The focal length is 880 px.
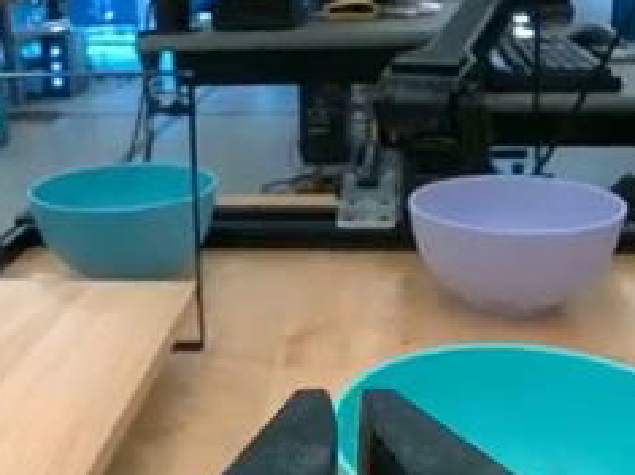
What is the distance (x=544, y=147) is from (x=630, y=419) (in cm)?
67.9

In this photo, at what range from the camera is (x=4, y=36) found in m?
4.173

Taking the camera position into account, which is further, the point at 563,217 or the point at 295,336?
the point at 563,217

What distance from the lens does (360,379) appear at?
0.374 meters

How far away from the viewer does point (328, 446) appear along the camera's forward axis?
8.7cm

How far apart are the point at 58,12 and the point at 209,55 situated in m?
3.558

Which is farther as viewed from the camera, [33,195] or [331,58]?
[331,58]

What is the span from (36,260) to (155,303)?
24.8cm

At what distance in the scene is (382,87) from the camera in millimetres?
754

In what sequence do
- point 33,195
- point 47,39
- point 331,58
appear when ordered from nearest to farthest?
point 33,195 < point 331,58 < point 47,39

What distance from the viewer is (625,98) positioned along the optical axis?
101.0 centimetres

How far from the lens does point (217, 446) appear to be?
456 mm

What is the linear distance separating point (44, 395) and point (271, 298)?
25.3 centimetres

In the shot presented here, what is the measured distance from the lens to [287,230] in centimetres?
77.2

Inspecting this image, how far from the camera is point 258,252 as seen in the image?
76.2 cm

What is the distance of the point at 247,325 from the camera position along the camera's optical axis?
1.994 ft

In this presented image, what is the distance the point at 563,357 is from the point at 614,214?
11.62 inches

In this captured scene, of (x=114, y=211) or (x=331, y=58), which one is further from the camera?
(x=331, y=58)

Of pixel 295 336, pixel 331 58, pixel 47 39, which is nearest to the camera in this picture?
pixel 295 336

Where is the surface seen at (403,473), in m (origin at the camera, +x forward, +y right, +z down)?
(0.082, 0.008, 0.022)

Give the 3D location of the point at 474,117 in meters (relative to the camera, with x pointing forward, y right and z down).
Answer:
(0.765, 0.132, -0.102)

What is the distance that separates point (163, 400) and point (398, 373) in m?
0.175

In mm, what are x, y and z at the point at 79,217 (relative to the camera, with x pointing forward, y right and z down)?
(625, -172, -14)
